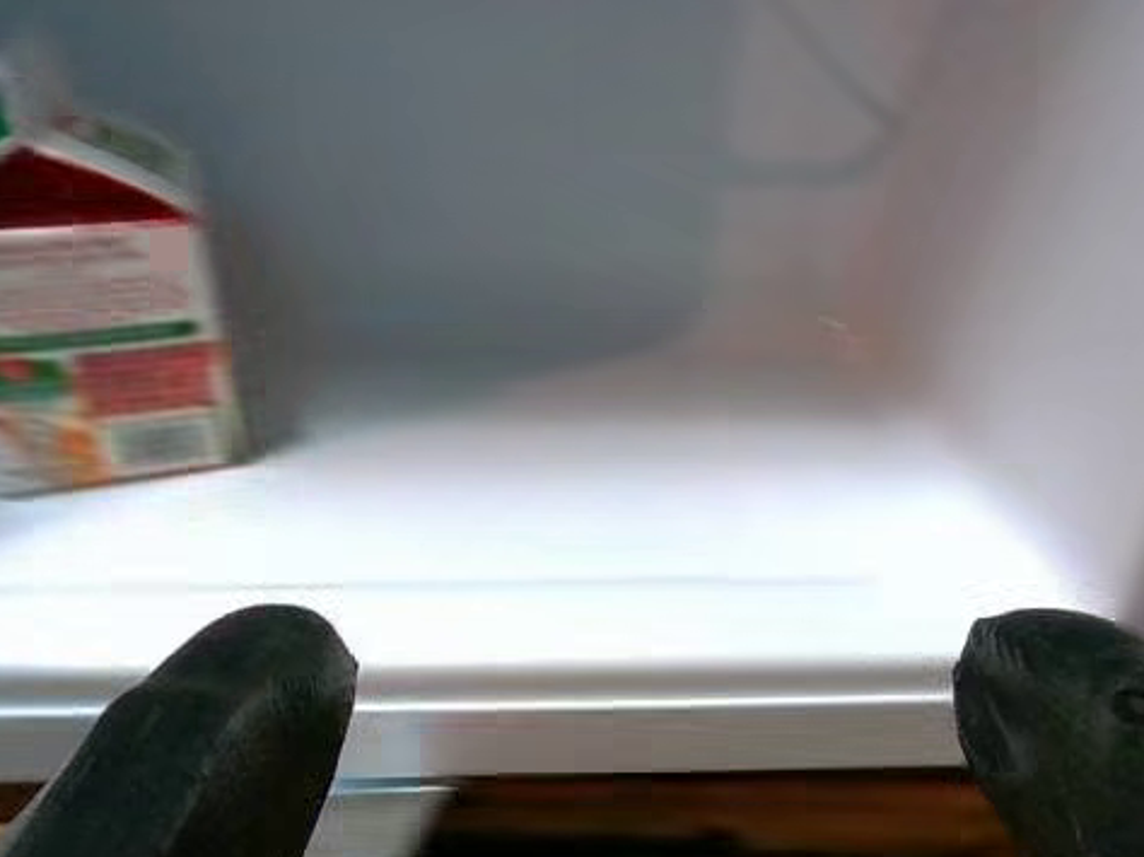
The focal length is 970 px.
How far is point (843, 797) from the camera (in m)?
0.24
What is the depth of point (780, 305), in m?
0.36
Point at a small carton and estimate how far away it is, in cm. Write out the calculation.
Position in the image: (63, 300)
Edge pixels: (8, 67), (101, 484)
Size in the image = √((101 - 8)² + (484 - 67)²) = 427 px
Actual size ≈ 10.5 cm
Depth = focal length · actual size / size in the image = 970 · 10.5 / 427 = 23.9 cm
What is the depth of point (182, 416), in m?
0.27
